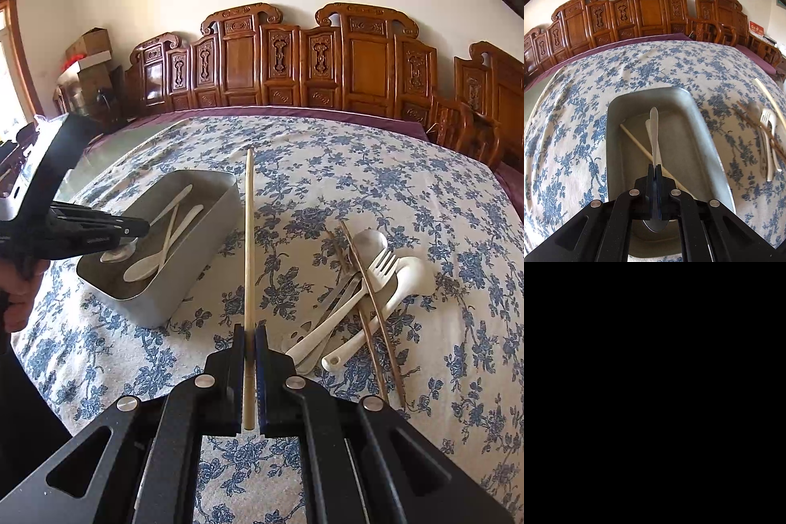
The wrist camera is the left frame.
**Question:** What's the distance from my viewpoint to the tray seen at column 210, row 250? [cm] Answer in JSON.
**Answer:** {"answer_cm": 27.5}

**Question:** camera distance: the blue floral cloth seen at column 412, row 181 less than the spot at pixel column 337, row 312? Answer in JSON.
**Answer:** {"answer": false}

**Question:** In terms of depth, which comes first from the camera: the spot at pixel column 193, row 143 or the spot at pixel column 288, row 203? Answer in JSON.
**Answer:** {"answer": "spot at pixel column 288, row 203"}

**Question:** From where this photo was taken, how far away is the spot at pixel column 243, row 127? [cm] Answer in JSON.
**Answer:** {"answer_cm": 59.0}

**Question:** Distance from the spot at pixel column 319, row 289 to the blue floral cloth seen at column 412, row 181? [cm] Answer in JSON.
**Answer:** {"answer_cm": 29.7}

**Question:** Less than 45 centimetres between the lens and the spot at pixel column 174, row 304? Answer in JSON.
**Answer:** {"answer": true}

**Question:** how far apart the spot at pixel column 288, row 203 and the tray seen at column 210, row 250
[cm] Answer in JSON.
**Answer:** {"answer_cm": 13.2}

**Question:** Where along the depth axis is the spot at pixel column 319, row 289, counting from the camera? [cm] Answer in JSON.
**Answer:** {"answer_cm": 24.1}

